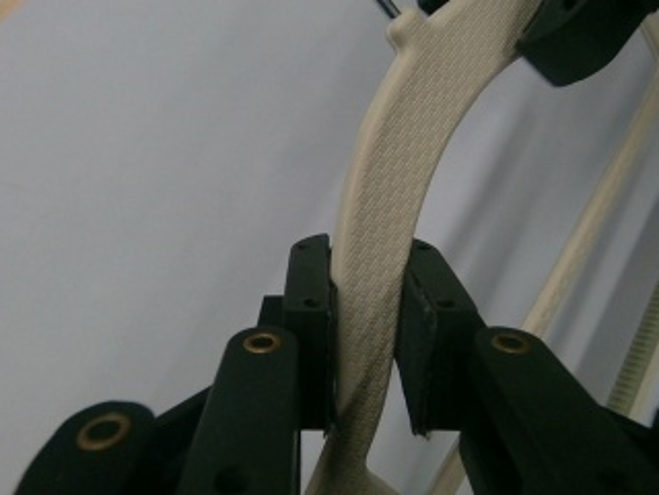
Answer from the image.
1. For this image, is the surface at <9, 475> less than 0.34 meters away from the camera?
yes
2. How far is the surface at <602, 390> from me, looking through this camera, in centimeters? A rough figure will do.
15 centimeters
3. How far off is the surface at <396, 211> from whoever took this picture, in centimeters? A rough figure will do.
8 centimeters
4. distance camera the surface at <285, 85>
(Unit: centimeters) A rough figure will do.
23 centimeters
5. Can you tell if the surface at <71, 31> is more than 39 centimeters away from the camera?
no
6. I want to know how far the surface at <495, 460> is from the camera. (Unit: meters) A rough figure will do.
0.07 meters
